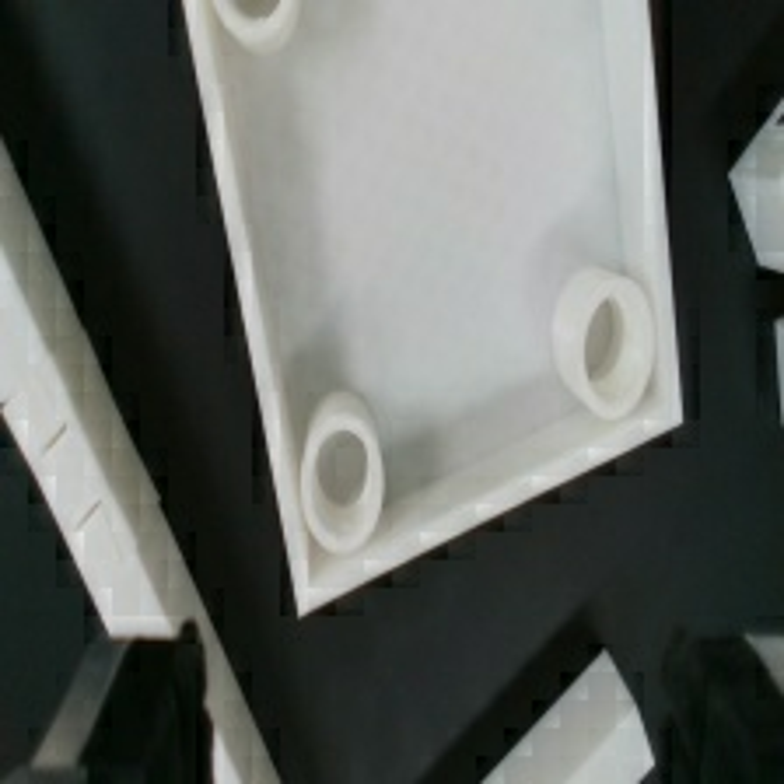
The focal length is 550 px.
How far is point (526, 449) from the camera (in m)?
0.24
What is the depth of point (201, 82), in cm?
19.1
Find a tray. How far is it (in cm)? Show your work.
Position in the image: (446, 225)
Endpoints: (243, 307), (663, 230)
Span in pixels = sqrt((663 - 243)^2 + (307 - 230)^2) = 427 px
True span ≈ 16.4 cm
Distance from the camera = focal length * true span / span in pixels = 550 * 16.4 / 427 = 21.1 cm
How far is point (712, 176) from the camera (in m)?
0.25
